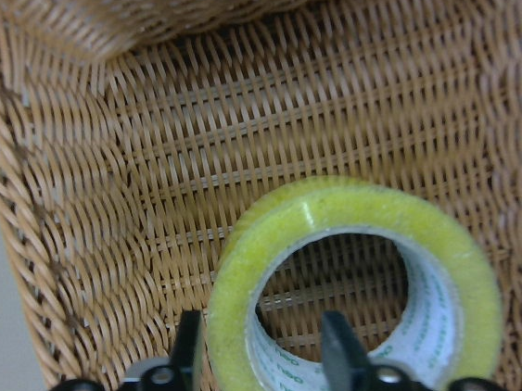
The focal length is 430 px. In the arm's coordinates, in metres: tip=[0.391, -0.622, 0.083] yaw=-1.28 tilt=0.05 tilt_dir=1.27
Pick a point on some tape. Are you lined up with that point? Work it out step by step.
Tape: pixel (449, 329)
Spot straight below the gripper: (259, 313)
Gap right in the picture: about 0.084 m
Gap up in the picture: about -0.010 m
Picture right, in the arm's axes = (cos(yaw), sin(yaw)) = (cos(-1.28), sin(-1.28)) = (0.287, -0.958)
Picture up, in the arm's axes = (-sin(yaw), cos(yaw)) = (0.958, 0.287)
Move = gap right * picture right + gap up * picture up = 0.084 * (0.287, -0.958) + (-0.010) * (0.958, 0.287) = (0.015, -0.083) m
Target = tip + move = (0.391, -0.622) + (0.015, -0.083) = (0.406, -0.705) m
Distance to move = sqrt(0.015^2 + (-0.083)^2) = 0.084 m
Lined up (within 0.02 m)? 0.084 >= 0.02, so no
